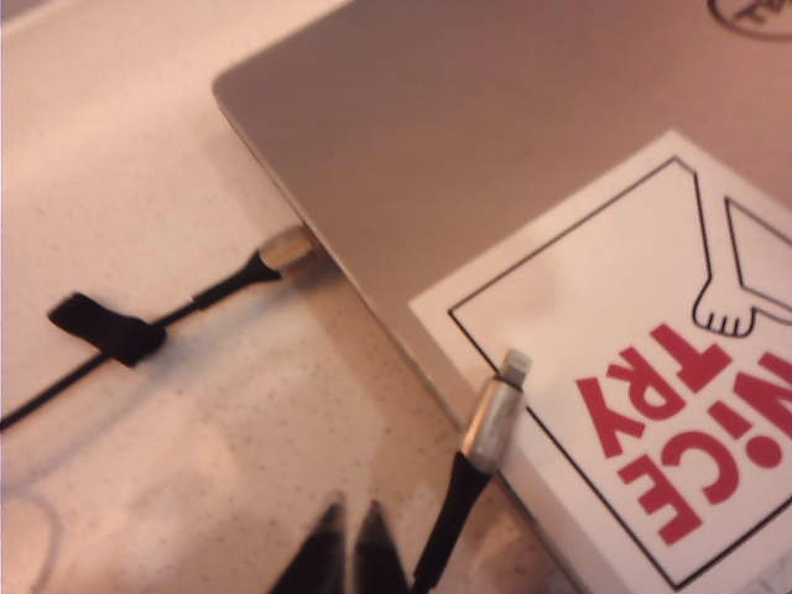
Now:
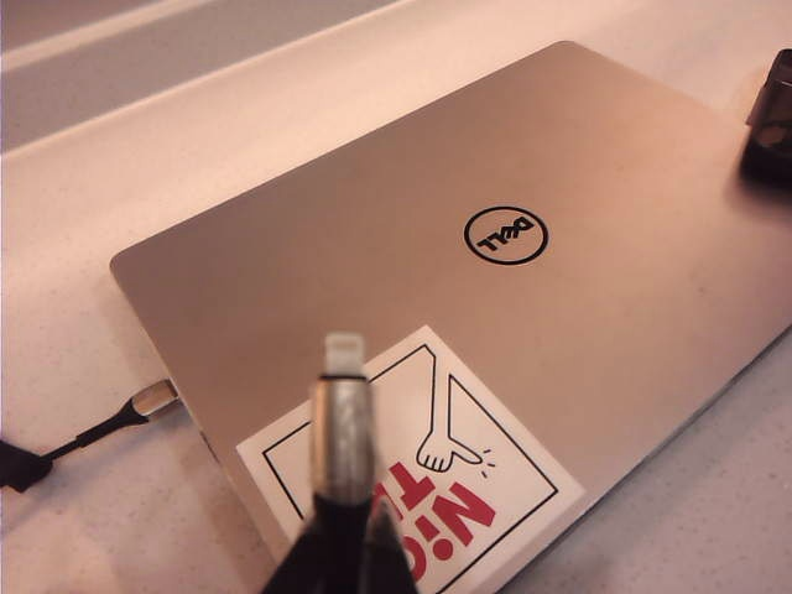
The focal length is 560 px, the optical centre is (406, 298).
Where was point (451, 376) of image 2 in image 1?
[728, 200]
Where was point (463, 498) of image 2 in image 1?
[784, 375]
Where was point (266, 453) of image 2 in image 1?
[454, 312]
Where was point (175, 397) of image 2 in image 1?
[314, 248]
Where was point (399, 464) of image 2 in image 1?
[664, 327]
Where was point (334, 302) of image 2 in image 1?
[522, 110]
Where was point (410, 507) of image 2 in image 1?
[695, 389]
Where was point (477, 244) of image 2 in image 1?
[732, 17]
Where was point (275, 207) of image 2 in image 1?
out of view
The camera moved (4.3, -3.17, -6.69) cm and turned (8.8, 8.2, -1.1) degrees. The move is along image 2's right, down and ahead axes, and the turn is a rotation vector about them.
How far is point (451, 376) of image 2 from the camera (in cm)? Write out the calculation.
In image 1: (728, 200)
Lens distortion: small
Corrected for the turn = (728, 200) rotated by (-8.8, -8.2, 1.1) degrees = (626, 296)
Disparity in x = 626 - 451 = 175 px
Pixels from centre = 626 - 406 = 220 px
Depth = (focal length * move right - pixels from centre * move ahead) / disparity = (560 * 4.3 - 220 * (-6.69)) / 175 = (2408 - (-1471.8)) / 175 = 3879.8 / 175 = 22.2 cm
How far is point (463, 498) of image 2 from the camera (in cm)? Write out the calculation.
In image 1: (784, 375)
Lens distortion: small
Corrected for the turn = (784, 375) rotated by (-8.8, -8.2, 1.1) degrees = (685, 462)
Disparity in x = 685 - 463 = 222 px
Pixels from centre = 685 - 406 = 279 px
Depth = (focal length * move right - pixels from centre * move ahead) / disparity = (560 * 4.3 - 279 * (-6.69)) / 222 = (2408 - (-1866.51)) / 222 = 4274.51 / 222 = 19.3 cm
